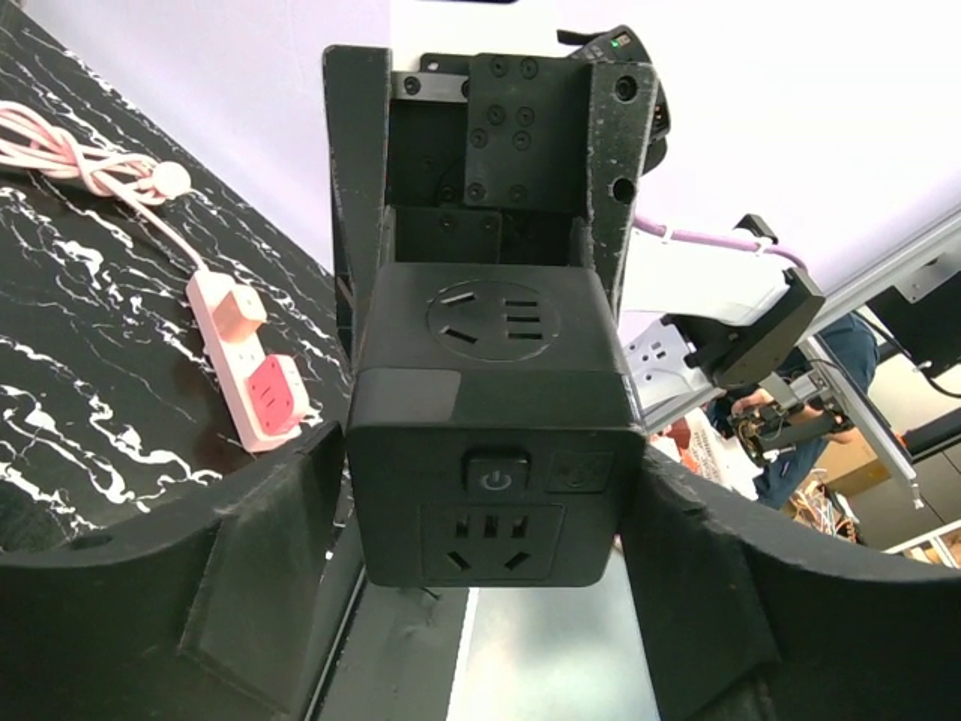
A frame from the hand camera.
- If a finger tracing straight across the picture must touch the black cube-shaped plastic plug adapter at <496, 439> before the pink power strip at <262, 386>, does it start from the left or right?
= right
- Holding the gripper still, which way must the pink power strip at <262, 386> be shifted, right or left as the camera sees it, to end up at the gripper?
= right
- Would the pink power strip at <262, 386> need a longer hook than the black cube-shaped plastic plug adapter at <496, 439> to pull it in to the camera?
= yes
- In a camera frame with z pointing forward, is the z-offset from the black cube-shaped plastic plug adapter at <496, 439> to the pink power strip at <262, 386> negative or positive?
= positive
